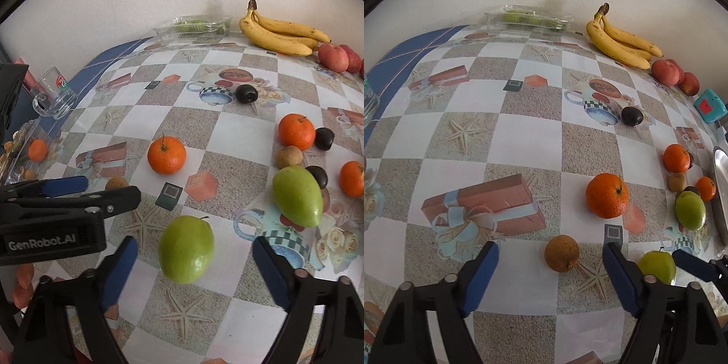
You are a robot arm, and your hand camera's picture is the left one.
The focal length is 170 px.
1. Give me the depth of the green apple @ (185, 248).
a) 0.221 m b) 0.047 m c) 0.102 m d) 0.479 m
c
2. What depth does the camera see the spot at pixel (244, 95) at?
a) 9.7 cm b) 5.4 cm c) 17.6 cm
c
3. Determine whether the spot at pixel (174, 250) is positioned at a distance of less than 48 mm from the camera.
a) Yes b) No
b
